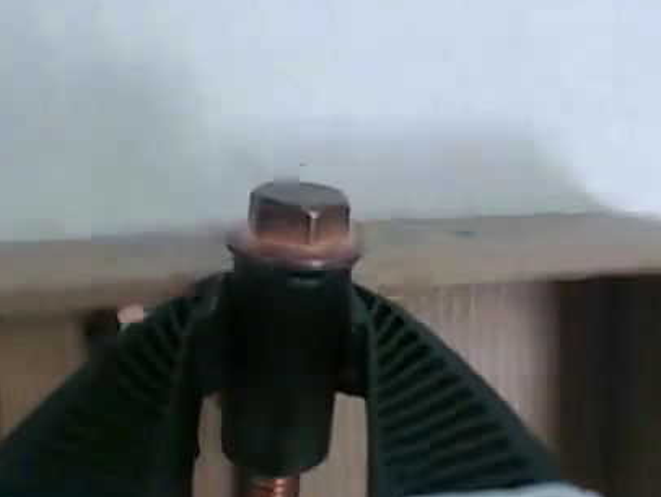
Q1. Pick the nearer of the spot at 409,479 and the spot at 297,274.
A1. The spot at 409,479.

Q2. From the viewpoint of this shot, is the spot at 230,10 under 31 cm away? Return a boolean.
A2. True

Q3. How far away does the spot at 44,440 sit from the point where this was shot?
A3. About 9.3 cm.

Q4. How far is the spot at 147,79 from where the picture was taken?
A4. About 15.7 cm.

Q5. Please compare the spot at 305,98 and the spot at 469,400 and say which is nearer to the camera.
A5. The spot at 469,400.

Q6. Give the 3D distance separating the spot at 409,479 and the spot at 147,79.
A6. About 10.5 cm.

